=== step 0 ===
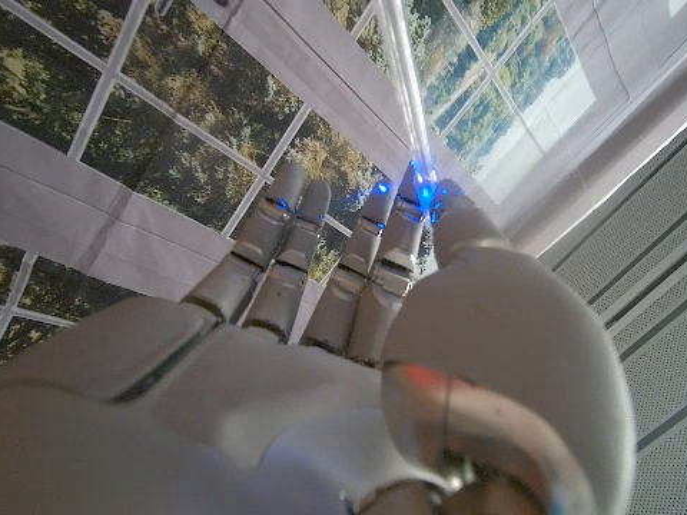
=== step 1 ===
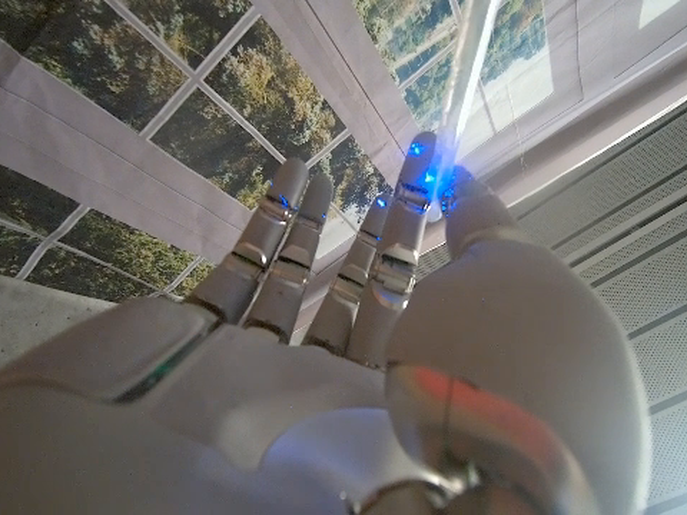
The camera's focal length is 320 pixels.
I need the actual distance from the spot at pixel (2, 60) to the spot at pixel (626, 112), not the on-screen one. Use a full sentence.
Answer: The real-world distance between the spot at pixel (2, 60) and the spot at pixel (626, 112) is approximately 96.2 cm.
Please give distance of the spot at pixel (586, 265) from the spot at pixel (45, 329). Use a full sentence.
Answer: Between the spot at pixel (586, 265) and the spot at pixel (45, 329), the distance is 154.7 cm.
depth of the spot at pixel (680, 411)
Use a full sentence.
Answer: The depth of the spot at pixel (680, 411) is 85.0 cm.
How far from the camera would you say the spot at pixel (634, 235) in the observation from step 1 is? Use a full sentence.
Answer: The distance between the camera and the spot at pixel (634, 235) in the observation from step 1 comes out to 109.1 cm.
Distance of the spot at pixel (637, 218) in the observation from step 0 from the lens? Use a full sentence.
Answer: From where the picture was taken, the spot at pixel (637, 218) in the observation from step 0 is about 112.5 cm away.
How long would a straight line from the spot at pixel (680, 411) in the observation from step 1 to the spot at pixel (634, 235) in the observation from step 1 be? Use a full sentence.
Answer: The estimated distance from the spot at pixel (634, 235) in the observation from step 1 to the spot at pixel (680, 411) in the observation from step 1 is 55.3 cm.
